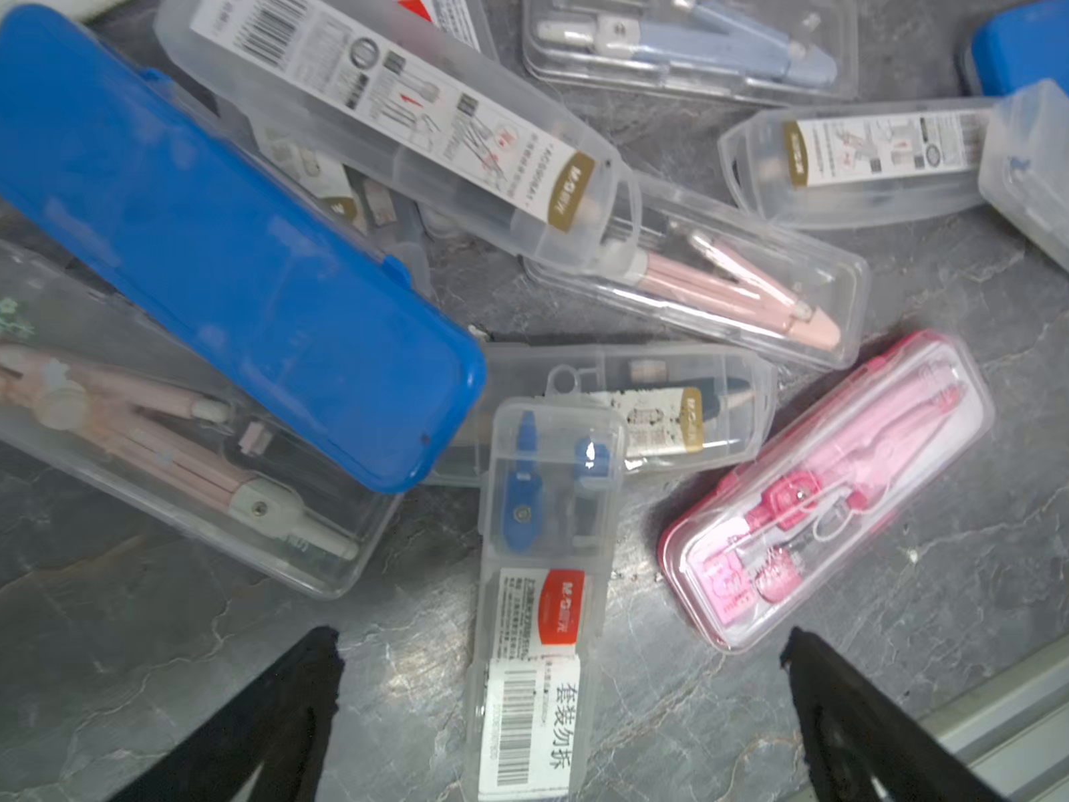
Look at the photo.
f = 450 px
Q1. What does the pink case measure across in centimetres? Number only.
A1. 5.3

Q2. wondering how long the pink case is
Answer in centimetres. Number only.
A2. 15.8

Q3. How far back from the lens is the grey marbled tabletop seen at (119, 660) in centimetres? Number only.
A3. 14.0

